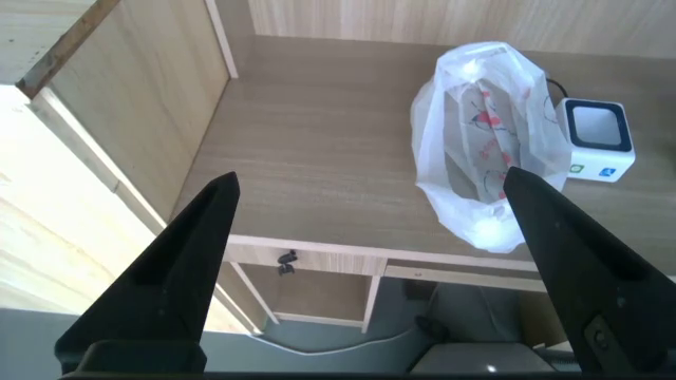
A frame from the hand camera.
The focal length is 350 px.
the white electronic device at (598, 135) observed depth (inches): 20.4
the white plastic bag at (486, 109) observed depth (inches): 24.1
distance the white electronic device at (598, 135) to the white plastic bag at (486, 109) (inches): 6.6
